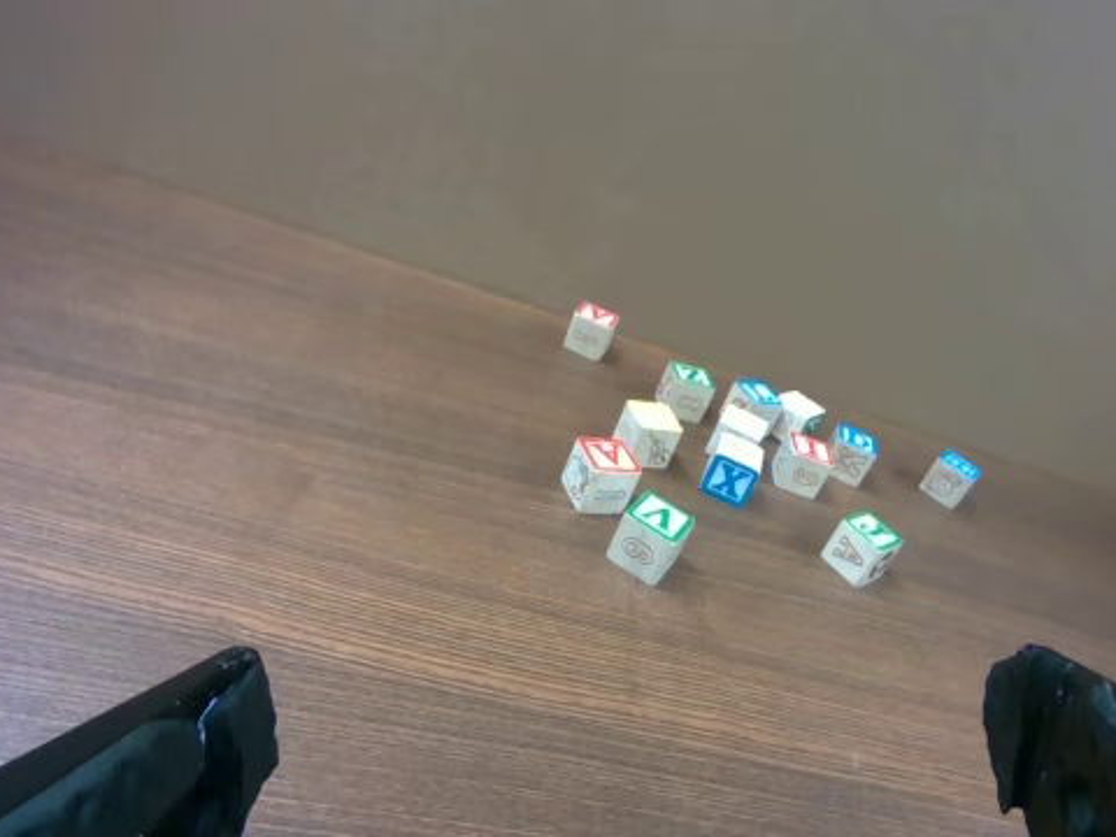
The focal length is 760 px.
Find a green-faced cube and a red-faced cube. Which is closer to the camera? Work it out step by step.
Green-faced cube: pixel (861, 547), depth ≈ 44.2 cm
Red-faced cube: pixel (805, 454), depth ≈ 50.1 cm
Compare the depths: 44.2 < 50.1
Answer: green-faced cube
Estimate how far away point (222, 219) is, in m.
0.551
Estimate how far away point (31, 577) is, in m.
0.264
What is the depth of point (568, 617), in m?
0.342
